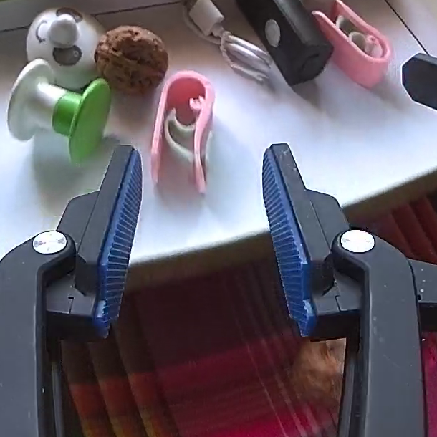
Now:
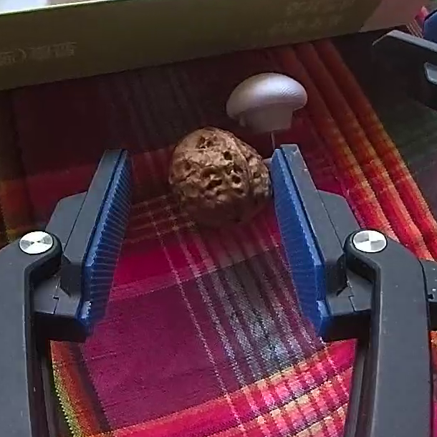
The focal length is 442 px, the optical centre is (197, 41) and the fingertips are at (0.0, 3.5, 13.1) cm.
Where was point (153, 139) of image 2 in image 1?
[267, 325]
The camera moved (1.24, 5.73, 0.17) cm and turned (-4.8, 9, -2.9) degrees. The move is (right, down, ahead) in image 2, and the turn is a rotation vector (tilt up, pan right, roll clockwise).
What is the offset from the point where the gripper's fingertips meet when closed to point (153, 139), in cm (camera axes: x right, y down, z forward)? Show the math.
Same point in image 1: (267, 325)
Lens distortion: too large to triangulate
Estimated depth ≈ 13.7 cm
Right of the camera = (x - centre x) · depth / focal length = (153 - 197) · 13.7 / 442 = -1.4 cm
Down from the camera = (y - centre y) · depth / focal length = (139 - 41) · 13.7 / 442 = 3.0 cm
Offset = (right, down, depth) - fingertips = (-1.4, 3.0, 13.7) - (0.0, 3.5, 13.1) = (-1.4, -0.5, 0.6) cm
Would the fingertips close on that exact spot? maybe
